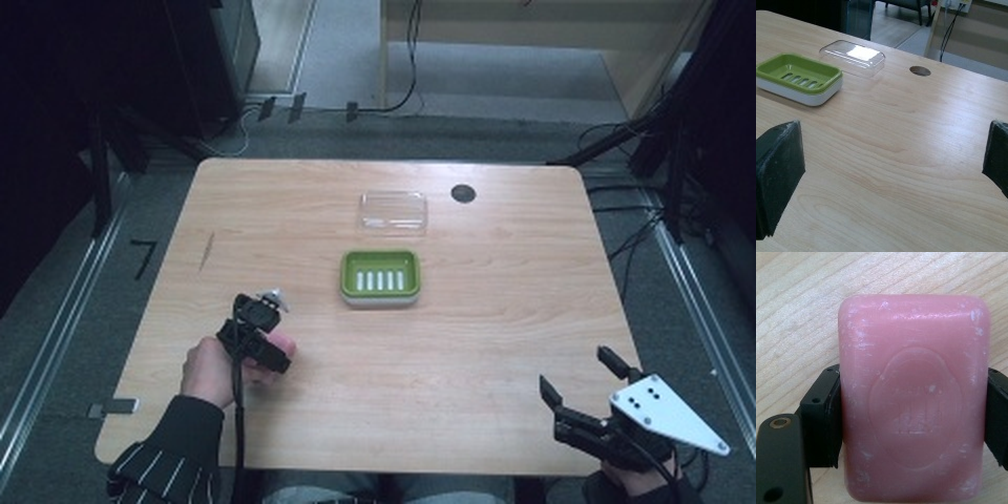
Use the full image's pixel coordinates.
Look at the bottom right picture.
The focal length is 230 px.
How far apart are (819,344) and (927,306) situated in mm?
57

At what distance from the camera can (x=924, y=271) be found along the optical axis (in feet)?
0.328

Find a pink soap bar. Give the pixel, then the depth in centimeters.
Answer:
(913,395), 6.9 centimeters

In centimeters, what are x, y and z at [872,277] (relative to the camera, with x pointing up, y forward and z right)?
(4.4, 10.0, -0.4)

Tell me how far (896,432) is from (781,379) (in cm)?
6.6

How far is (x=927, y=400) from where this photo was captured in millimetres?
70

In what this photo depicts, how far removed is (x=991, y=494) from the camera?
11.4 cm

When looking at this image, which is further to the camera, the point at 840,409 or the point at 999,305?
the point at 999,305

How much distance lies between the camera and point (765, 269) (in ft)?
0.338

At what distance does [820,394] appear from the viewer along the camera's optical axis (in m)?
0.071

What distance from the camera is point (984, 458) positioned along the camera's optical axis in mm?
112

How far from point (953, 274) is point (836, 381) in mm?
70

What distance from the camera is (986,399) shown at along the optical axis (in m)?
0.076

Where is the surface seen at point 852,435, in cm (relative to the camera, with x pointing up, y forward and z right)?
(-1.8, 7.3, -1.0)

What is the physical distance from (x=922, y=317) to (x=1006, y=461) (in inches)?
2.00

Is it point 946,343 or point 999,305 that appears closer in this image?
point 946,343

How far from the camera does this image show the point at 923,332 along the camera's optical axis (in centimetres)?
6.7
